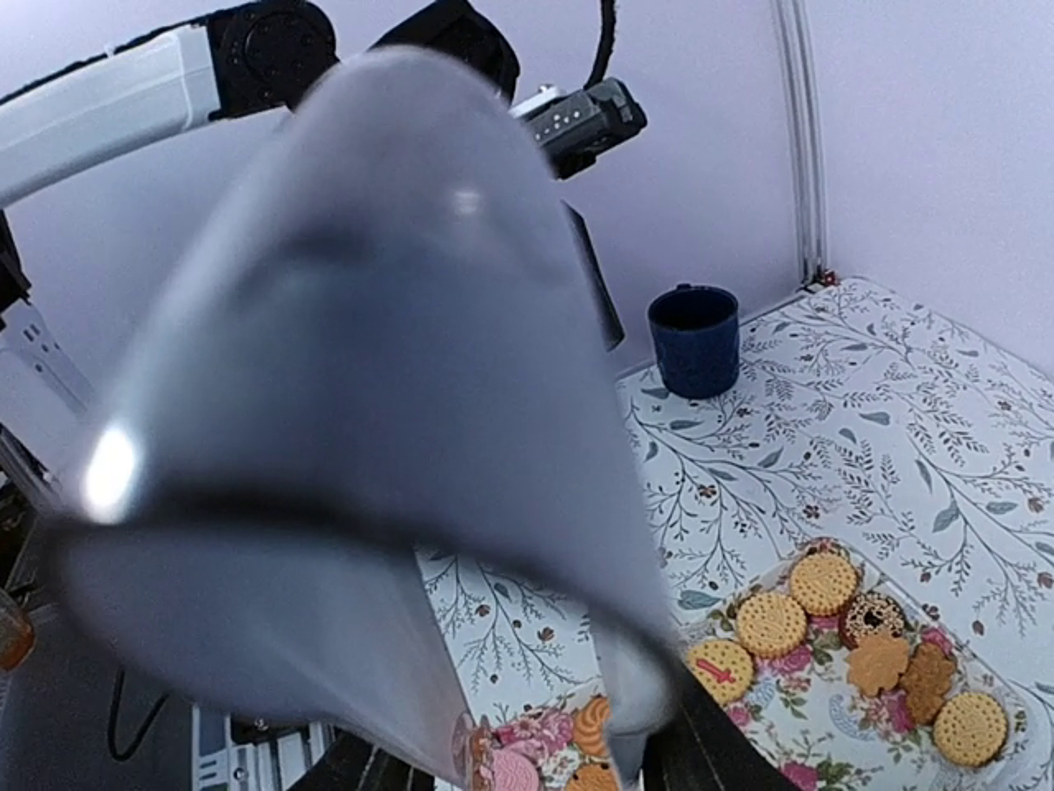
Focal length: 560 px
Operator: If the dark blue cup is struck on the side facing away from the orange cookie at (x=876, y=659), which way does it get knocked from the camera's view, left or right?
Robot: right
Operator: Which wording, farther from or closer to, turns 'the tan swirl cookie at (x=769, y=618) is ___ the lens than the dark blue cup' into a correct statement?
Robot: closer to
Operator: If the orange cookie at (x=876, y=659) were knocked directly away from the dark blue cup, would it slide toward the left or right edge of the picture?
Robot: right
Operator: Which image half, left or right, should the arm drop a lid in so it is on the other side from the part of the flowered tray at (x=832, y=737)?
Robot: left
Operator: Moving the tan swirl cookie at (x=769, y=618) the greatest distance sideways to touch a side border, which border, right or left, would it touch?
Robot: left
Operator: Which of the dark blue cup or the tan swirl cookie at (x=769, y=618) would a compact lightbox more easily hold for photographing?
Robot: the tan swirl cookie
